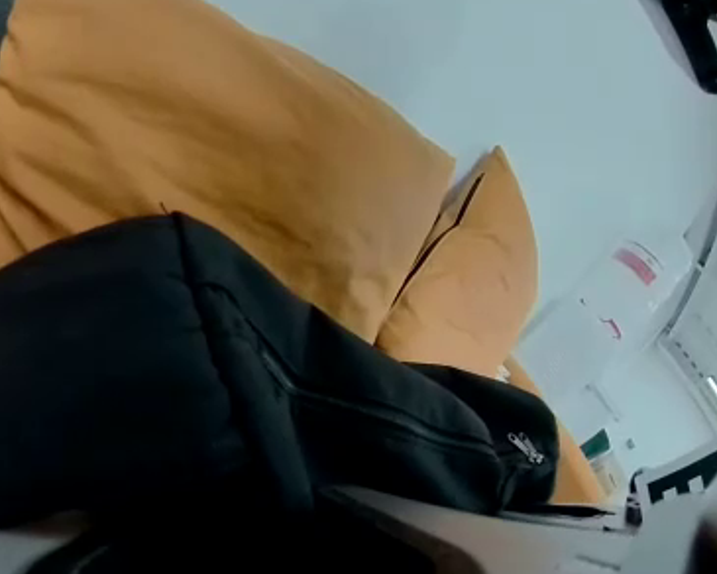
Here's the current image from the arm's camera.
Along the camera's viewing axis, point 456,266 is 537 mm out.
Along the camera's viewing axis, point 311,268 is 277 mm out.
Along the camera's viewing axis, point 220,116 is 192 mm out.
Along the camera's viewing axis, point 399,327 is 487 mm out.
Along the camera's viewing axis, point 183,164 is 186 mm out.
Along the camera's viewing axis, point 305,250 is 267 mm out.
